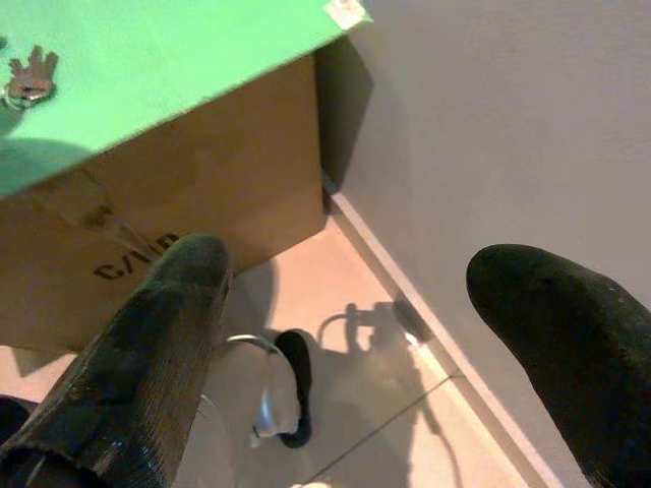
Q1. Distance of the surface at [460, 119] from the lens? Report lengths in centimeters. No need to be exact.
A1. I'd estimate 35 centimeters.

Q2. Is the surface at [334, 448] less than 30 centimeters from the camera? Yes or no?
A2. no

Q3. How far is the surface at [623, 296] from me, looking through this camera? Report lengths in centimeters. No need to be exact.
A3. Looks like 7 centimeters.

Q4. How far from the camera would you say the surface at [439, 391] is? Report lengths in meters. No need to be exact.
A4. Roughly 0.73 meters.

